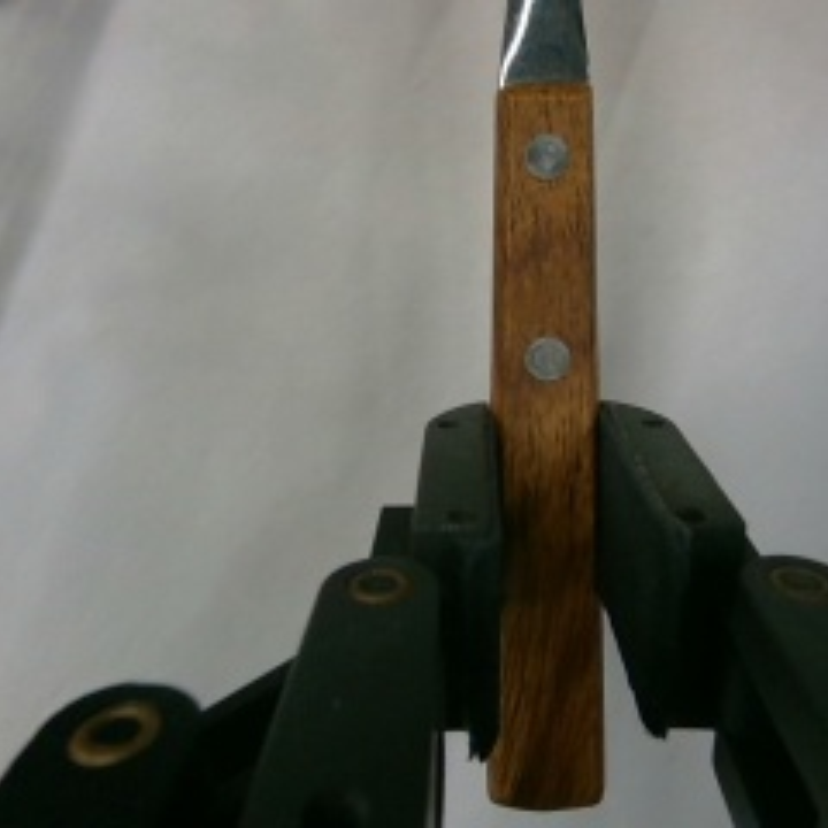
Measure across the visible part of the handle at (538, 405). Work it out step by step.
Physical size ≈ 1.2 cm
Endpoints: (491, 405), (598, 405)
Size in the image = 598 - 491 = 107 px
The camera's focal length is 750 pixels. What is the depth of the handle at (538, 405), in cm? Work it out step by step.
Depth = focal length * physical size / size in the image = 750 * 1.2 / 107 = 8.4 cm
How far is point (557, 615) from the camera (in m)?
0.083
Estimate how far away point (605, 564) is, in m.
0.084
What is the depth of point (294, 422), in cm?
15.2
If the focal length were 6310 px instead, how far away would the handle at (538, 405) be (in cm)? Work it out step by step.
Depth = focal length * physical size / size in the image = 6310 * 1.2 / 107 = 70.8 cm
